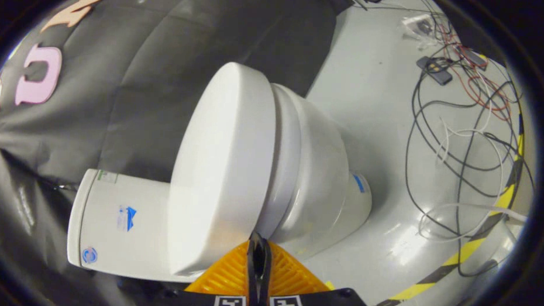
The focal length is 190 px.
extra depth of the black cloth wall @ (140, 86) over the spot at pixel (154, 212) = 3.0 inches
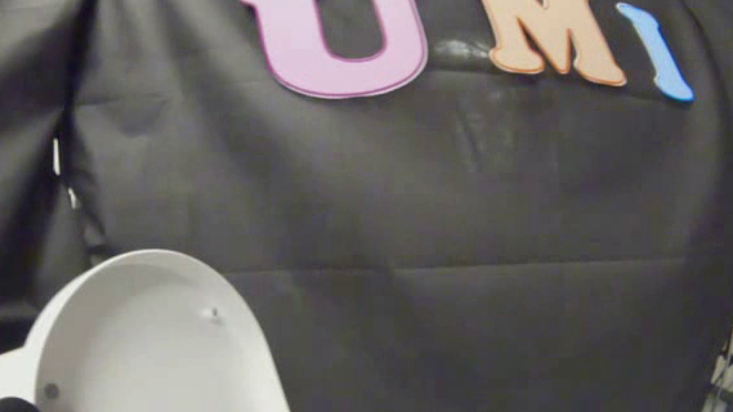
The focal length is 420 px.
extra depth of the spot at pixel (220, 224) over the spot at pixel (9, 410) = 19.7 inches
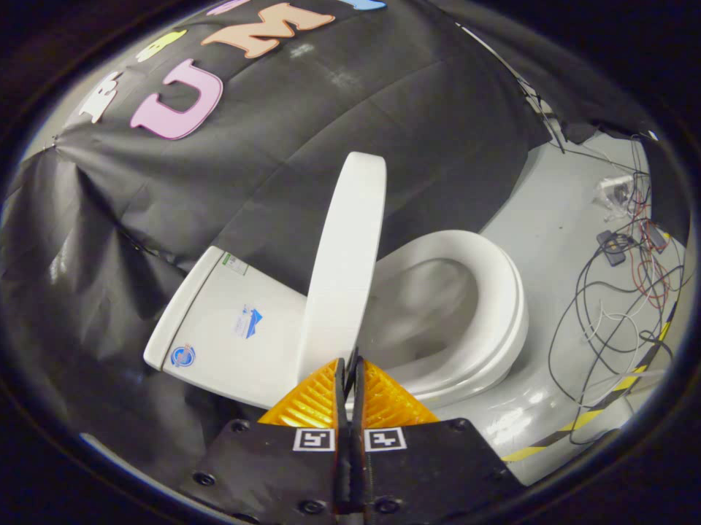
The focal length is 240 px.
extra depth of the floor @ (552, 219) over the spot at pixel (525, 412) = 10.8 inches
